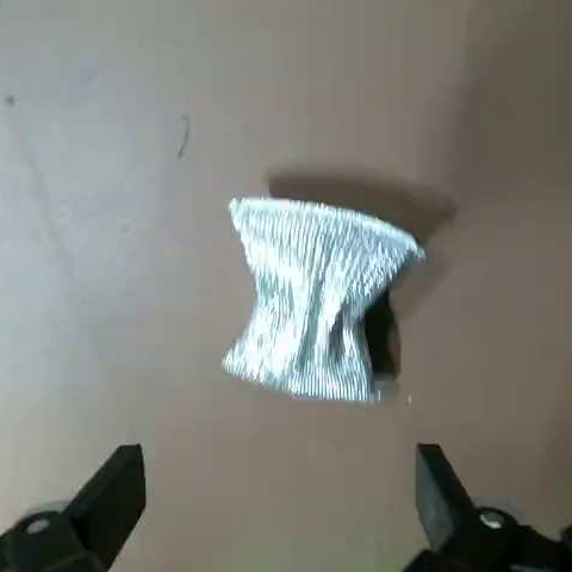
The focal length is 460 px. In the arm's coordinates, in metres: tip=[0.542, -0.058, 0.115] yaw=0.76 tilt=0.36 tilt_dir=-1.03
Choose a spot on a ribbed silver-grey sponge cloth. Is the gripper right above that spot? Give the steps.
Ribbed silver-grey sponge cloth: at (314, 298)
Going straight down, the gripper lands at: (305, 320)
Gap right in the image ≈ 0.005 m
Gap up in the image ≈ 0.012 m
Image right, in the arm's axes = (cos(yaw), sin(yaw)) = (cos(0.76), sin(0.76)) = (0.725, 0.689)
Image up, in the arm's axes = (-sin(yaw), cos(yaw)) = (-0.689, 0.725)
Move = gap right · image right + gap up · image up = 0.005 · (0.725, 0.689) + 0.012 · (-0.689, 0.725) = (-0.005, 0.012) m
Goal = tip + move = (0.542, -0.058) + (-0.005, 0.012) = (0.537, -0.046) m
Distance to move = √((-0.005)² + 0.012²) = 0.013 m
Lined up (within 0.02 m)? 0.013 < 0.02, so yes
